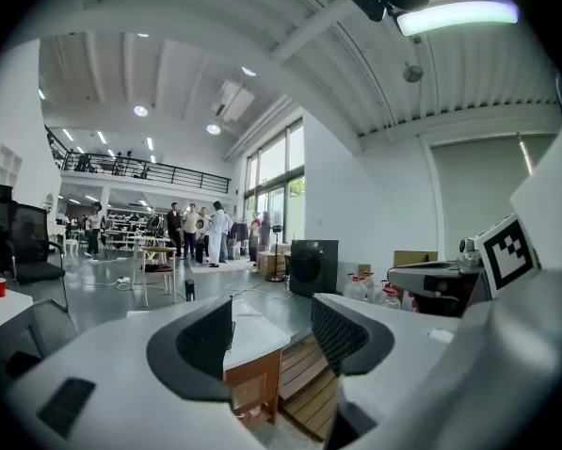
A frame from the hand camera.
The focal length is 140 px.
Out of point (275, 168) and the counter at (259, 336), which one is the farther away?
Point (275, 168).
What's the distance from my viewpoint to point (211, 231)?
10.9 feet.
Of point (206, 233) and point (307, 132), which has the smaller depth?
Point (307, 132).
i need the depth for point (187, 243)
12.7 feet.
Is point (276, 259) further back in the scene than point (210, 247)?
No.
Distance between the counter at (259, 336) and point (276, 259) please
7.7 feet.
